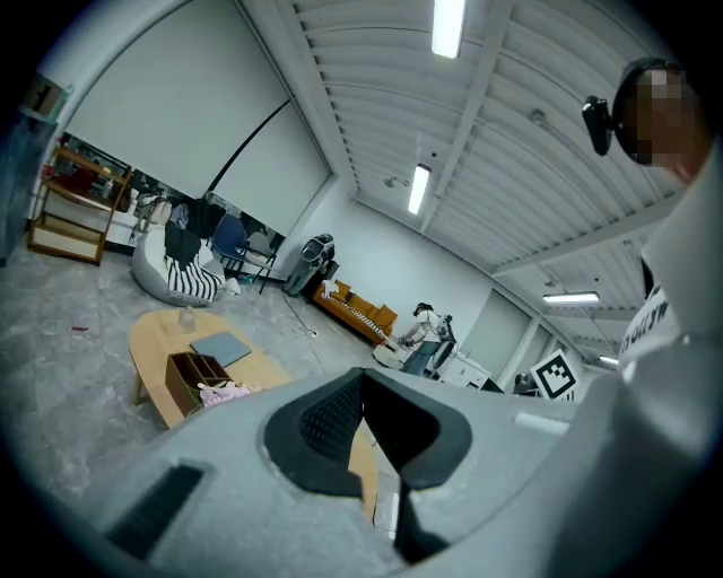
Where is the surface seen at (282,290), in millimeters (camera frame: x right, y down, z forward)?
(-1555, 151, 3164)

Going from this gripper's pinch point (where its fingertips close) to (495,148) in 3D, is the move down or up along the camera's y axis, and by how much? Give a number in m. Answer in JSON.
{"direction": "up", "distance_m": 1.467}

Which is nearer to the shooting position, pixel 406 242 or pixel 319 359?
pixel 319 359

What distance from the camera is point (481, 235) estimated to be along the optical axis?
107.23 inches

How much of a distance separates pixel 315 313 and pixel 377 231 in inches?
93.74

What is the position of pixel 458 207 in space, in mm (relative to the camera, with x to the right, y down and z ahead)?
(1609, -1275, 2486)

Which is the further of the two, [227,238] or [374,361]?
[374,361]

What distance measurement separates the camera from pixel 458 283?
3636mm

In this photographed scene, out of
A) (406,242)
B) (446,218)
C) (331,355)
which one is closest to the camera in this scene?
(331,355)

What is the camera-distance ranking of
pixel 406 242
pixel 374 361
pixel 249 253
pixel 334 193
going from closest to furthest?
pixel 249 253 → pixel 374 361 → pixel 334 193 → pixel 406 242

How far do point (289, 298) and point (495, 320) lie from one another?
15.313 ft

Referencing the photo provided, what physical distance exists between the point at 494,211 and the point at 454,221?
904mm

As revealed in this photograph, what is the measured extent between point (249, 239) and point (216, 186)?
85.4 centimetres

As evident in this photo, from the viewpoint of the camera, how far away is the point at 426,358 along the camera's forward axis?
7.391ft

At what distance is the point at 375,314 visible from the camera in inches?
142.78

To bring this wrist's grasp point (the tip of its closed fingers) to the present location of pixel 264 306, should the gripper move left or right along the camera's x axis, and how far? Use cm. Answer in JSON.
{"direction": "left", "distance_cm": 132.5}

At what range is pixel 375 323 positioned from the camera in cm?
353.7

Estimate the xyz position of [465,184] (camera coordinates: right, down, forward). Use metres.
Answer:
(1.450, -1.377, 1.956)

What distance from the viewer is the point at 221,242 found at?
1.773 meters

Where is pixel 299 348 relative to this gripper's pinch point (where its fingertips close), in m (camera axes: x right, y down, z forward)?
(-0.688, 0.664, 1.623)

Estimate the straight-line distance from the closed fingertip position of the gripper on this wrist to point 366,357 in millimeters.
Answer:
2711

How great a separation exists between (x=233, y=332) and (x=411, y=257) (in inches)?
146.70

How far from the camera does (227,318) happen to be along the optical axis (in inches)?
53.61

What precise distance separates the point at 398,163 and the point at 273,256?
8.353 ft

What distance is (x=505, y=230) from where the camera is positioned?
2.188 meters

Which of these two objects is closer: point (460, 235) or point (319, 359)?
point (319, 359)

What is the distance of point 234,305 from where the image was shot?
163.3 cm
